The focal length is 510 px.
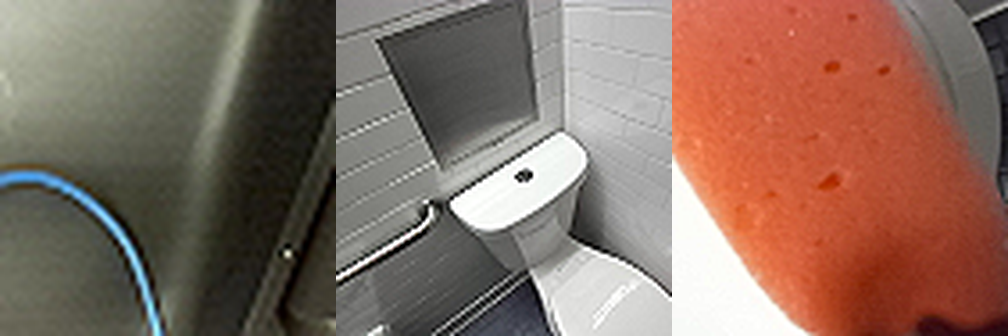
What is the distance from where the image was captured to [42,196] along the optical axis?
201mm

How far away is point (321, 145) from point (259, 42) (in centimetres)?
5.4

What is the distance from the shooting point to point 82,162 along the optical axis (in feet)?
0.679

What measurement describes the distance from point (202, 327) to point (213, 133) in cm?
8.3

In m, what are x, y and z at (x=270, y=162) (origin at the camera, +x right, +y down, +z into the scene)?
(0.042, -0.002, 0.205)

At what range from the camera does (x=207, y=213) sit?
0.710 feet

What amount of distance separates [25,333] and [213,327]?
0.075 m

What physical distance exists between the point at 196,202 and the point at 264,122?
44 mm

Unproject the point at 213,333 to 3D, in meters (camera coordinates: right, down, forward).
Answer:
(0.019, 0.070, 0.211)

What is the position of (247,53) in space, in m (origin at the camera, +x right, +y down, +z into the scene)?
(0.034, -0.048, 0.215)

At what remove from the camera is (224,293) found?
0.211m

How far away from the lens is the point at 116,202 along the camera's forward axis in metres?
0.211

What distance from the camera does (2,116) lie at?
19.8cm

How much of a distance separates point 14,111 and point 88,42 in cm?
3.8

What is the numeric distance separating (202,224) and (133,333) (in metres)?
0.054

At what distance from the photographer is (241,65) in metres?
0.215

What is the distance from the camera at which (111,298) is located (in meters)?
0.211

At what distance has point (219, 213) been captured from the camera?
21.6cm
